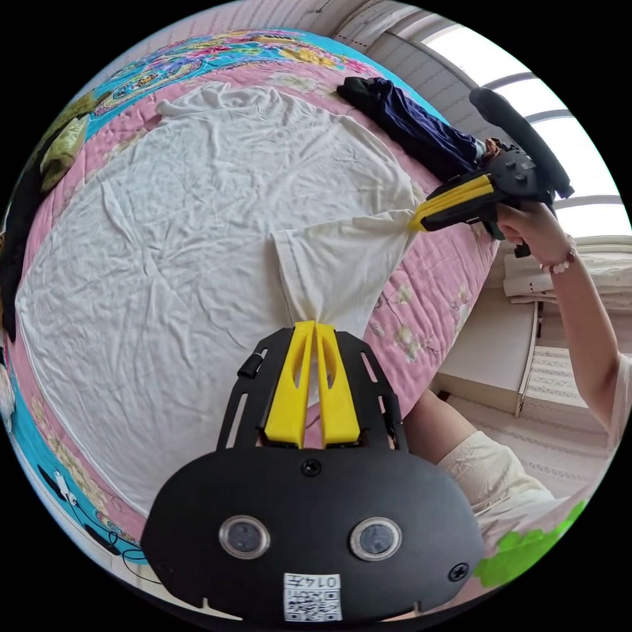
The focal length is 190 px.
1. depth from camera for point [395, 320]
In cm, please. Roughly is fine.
21 cm.
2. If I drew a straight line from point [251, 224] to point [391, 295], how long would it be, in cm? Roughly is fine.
17 cm.
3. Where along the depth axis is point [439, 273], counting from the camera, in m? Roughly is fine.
0.25 m.
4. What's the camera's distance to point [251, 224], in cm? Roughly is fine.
15 cm.
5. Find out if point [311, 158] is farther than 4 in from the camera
Yes.
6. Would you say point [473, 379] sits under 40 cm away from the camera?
No.
